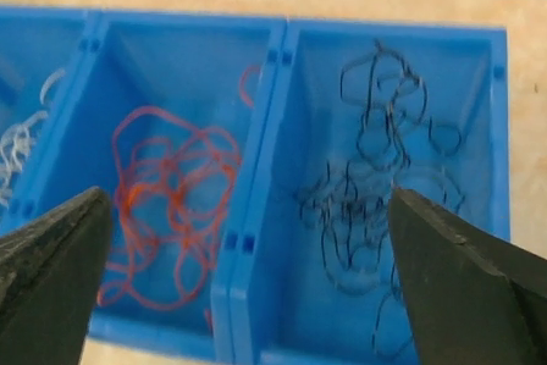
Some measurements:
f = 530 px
Prompt: How should I move, left or right, to get my gripper in line with the blue plastic three-compartment bin at column 364, row 111?
Response: right

Prompt: How far forward until the jaws are level with the blue plastic three-compartment bin at column 364, row 111 (centimeters)? Number only.
Response: 22.2

